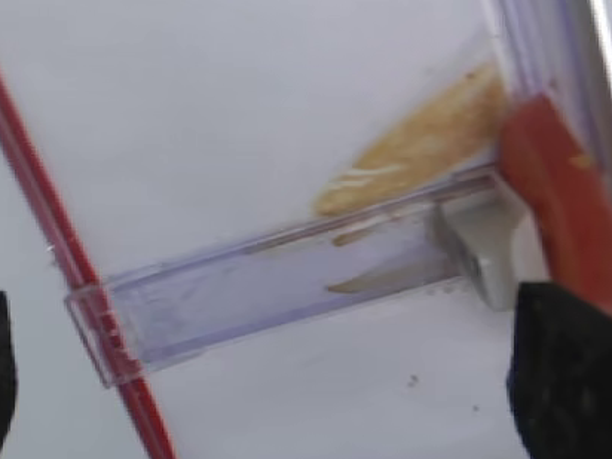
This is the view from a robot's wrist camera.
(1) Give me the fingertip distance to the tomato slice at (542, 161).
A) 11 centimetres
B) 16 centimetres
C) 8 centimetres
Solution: A
